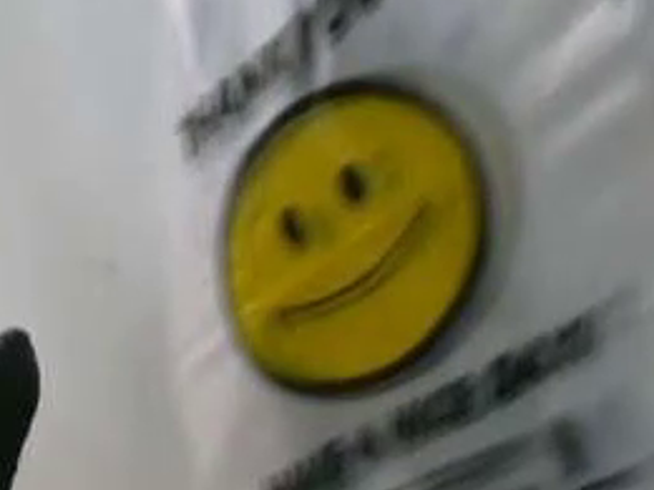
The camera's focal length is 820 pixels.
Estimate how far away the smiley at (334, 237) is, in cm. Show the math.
Physical span ≈ 13.6 cm
Edges: (225, 237), (484, 237)
Span in pixels = 484 - 225 = 259 px
Distance = focal length · physical span / span in pixels = 820 · 13.6 / 259 = 43.1 cm
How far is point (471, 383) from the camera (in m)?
0.404
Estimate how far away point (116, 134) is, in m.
0.529
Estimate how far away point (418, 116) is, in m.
0.370
